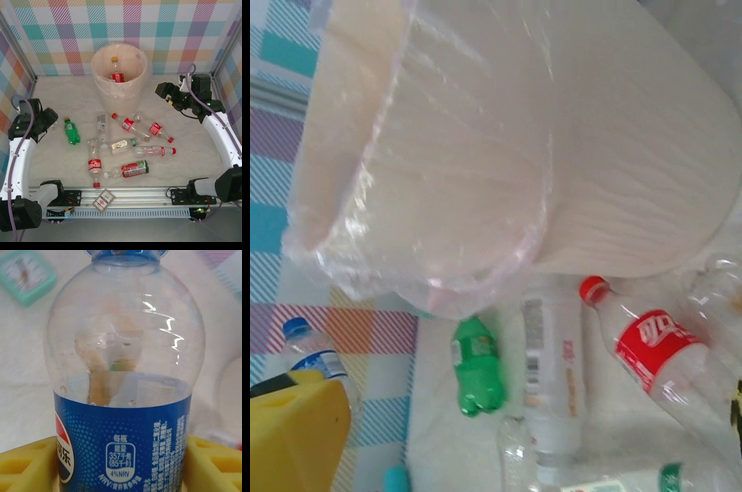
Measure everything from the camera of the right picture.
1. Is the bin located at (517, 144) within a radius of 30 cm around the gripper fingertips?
Yes.
